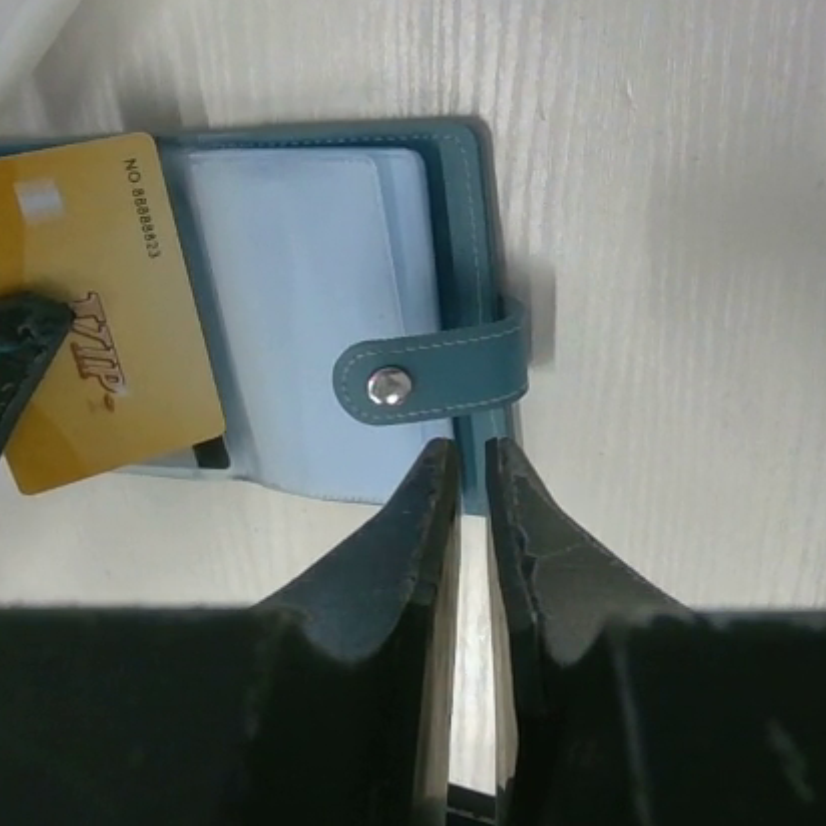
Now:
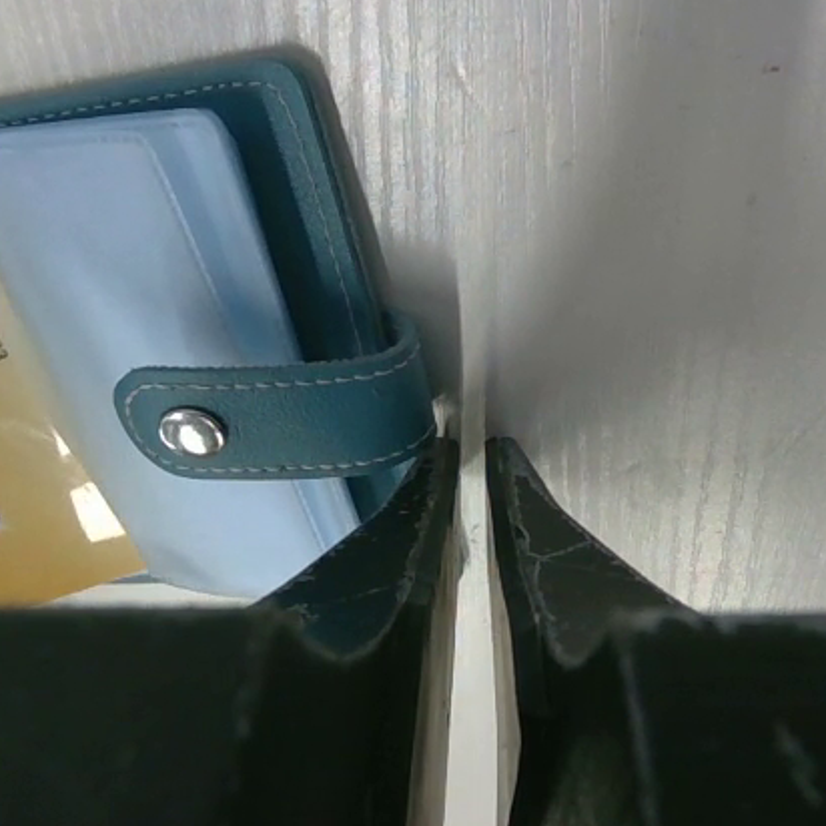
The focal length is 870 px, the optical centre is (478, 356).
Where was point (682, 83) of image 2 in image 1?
[775, 104]
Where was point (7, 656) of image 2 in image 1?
on the gripper
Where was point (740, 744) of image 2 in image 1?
on the gripper
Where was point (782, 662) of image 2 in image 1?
on the gripper
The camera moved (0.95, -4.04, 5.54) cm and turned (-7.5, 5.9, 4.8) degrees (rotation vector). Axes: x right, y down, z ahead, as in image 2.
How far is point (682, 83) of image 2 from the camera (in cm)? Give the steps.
Same point in image 1: (775, 104)
Lens distortion: small
With the camera's turn undone = (775, 104) rotated by (7.5, -5.9, -4.8) degrees = (663, -37)
Shift in y = -37 - 83 = -120 px
Pixels from centre = -37 - 356 = -393 px
Depth = (focal length · move down - pixels from centre · move ahead) / shift = (870 · (-4.04) - (-393) · 5.54) / (-120) = (-3514.8 - (-2177.22)) / (-120) = -1337.58 / (-120) = 11.1 cm
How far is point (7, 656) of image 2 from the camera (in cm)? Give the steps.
Same point in image 1: it moves with the camera, so can't triangulate
Depth by eye ≈ 3.3 cm
